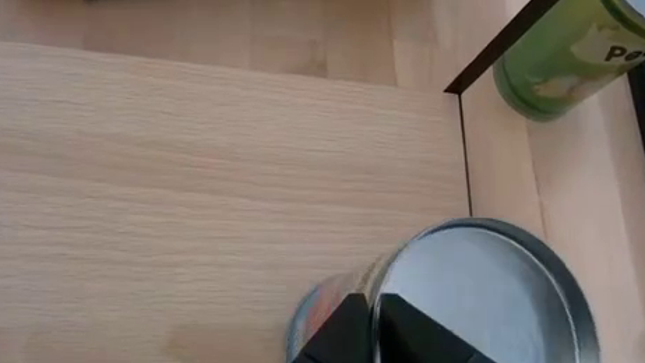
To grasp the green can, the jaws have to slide right.
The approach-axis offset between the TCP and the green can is seventeen centimetres.
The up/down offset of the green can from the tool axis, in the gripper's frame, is eight centimetres up.
